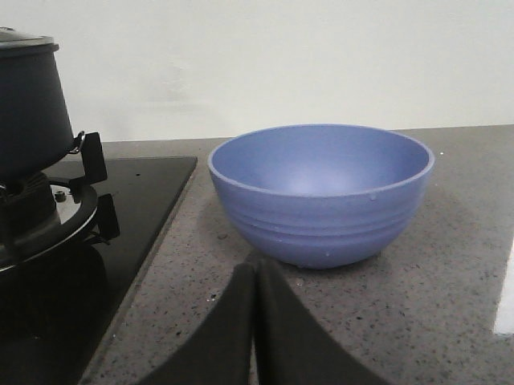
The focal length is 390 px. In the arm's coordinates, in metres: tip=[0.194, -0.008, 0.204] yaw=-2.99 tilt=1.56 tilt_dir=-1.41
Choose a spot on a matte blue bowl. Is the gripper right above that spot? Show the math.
Matte blue bowl: pixel (320, 196)
Spot straight below the gripper: below the image
Offset right in the image ≈ 0.031 m
Offset up in the image ≈ 0.088 m
Image right, in the arm's axes = (cos(yaw), sin(yaw)) = (cos(-2.99), sin(-2.99)) = (-0.989, -0.151)
Image up, in the arm's axes = (-sin(yaw), cos(yaw)) = (0.151, -0.989)
Move = offset right × image right + offset up × image up = 0.031 × (-0.989, -0.151) + 0.088 × (0.151, -0.989) = (-0.017, -0.092) m
Goal = tip + move = (0.194, -0.008) + (-0.017, -0.092) = (0.177, -0.100) m
Distance to move = √((-0.017)² + (-0.092)²) = 0.094 m
Lined up (within 0.02 m)? 0.094 ≥ 0.02, so no
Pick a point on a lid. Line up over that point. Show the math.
Lid: pixel (11, 42)
Spot straight below the gripper: below the image
Offset right in the image ≈ -0.150 m
Offset up in the image ≈ 0.173 m
Image right, in the arm's axes = (cos(yaw), sin(yaw)) = (cos(-2.99), sin(-2.99)) = (-0.989, -0.151)
Image up, in the arm's axes = (-sin(yaw), cos(yaw)) = (0.151, -0.989)
Move = offset right × image right + offset up × image up = -0.150 × (-0.989, -0.151) + 0.173 × (0.151, -0.989) = (0.174, -0.148) m
Goal = tip + move = (0.194, -0.008) + (0.174, -0.148) = (0.368, -0.156) m
Distance to move = √(0.174² + (-0.148)²) = 0.228 m
Already lined up (within 0.02 m)? 0.228 ≥ 0.02, so no
